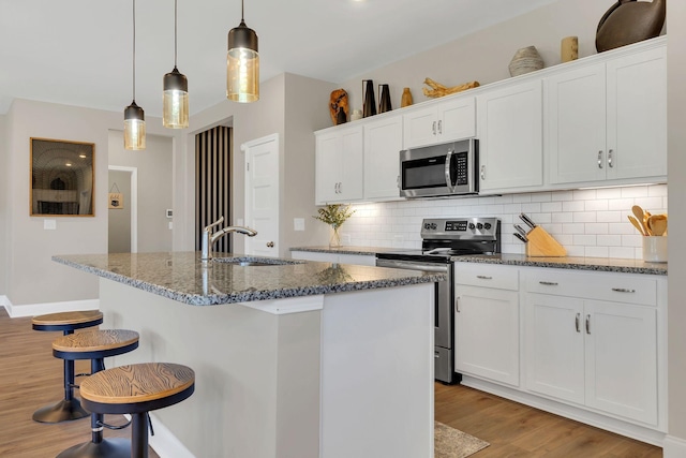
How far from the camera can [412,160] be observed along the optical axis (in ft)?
13.3

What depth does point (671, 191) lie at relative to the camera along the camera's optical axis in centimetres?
229

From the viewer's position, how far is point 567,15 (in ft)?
10.7

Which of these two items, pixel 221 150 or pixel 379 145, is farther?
pixel 221 150

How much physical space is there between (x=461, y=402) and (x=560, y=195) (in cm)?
157

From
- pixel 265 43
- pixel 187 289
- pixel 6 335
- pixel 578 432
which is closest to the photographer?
pixel 187 289

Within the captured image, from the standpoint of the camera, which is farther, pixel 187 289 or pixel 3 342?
pixel 3 342

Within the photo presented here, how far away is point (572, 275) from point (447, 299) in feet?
2.96

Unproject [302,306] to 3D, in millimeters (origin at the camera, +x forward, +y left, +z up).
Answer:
(1552, 131, -251)

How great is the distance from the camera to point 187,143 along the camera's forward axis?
6.95 meters

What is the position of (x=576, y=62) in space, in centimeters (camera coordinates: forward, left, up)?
(296, -145, 103)

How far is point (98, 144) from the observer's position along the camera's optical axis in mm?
6418

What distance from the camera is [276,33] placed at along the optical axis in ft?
13.0

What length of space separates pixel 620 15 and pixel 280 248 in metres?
3.43

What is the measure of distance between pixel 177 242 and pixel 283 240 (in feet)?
9.42

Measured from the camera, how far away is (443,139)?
12.5 feet

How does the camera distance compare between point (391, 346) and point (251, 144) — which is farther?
point (251, 144)

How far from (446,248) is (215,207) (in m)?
4.26

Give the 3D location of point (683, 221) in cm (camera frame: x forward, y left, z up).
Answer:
(224, -160, 4)

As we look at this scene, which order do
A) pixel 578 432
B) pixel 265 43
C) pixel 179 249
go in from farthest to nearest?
1. pixel 179 249
2. pixel 265 43
3. pixel 578 432

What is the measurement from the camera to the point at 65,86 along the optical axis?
18.0 ft

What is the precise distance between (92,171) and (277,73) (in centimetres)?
312

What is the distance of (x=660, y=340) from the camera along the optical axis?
2354 millimetres
